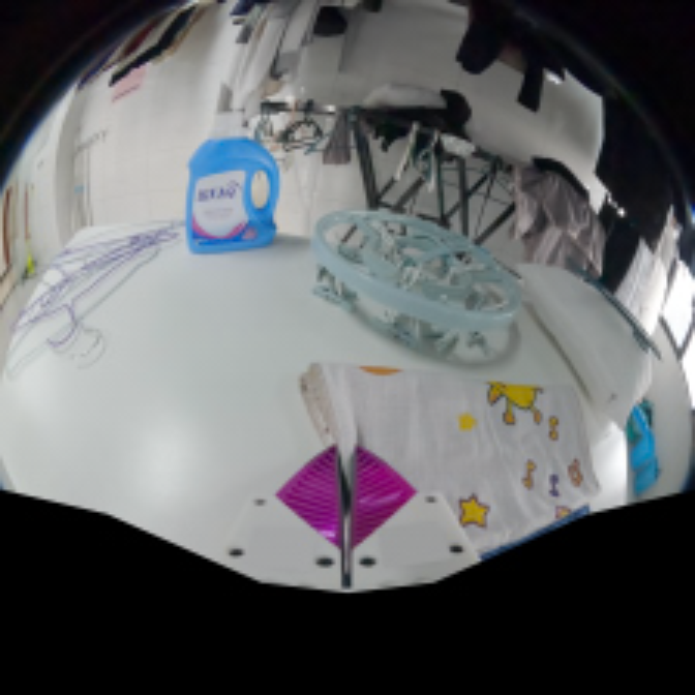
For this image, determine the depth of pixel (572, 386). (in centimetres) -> 33.3 cm
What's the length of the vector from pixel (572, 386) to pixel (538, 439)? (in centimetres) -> 20.1 cm
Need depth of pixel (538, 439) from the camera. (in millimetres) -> 230 mm
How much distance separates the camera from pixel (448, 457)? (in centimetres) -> 20.3 cm
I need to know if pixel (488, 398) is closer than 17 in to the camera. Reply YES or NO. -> YES
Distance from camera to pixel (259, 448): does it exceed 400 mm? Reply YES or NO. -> NO
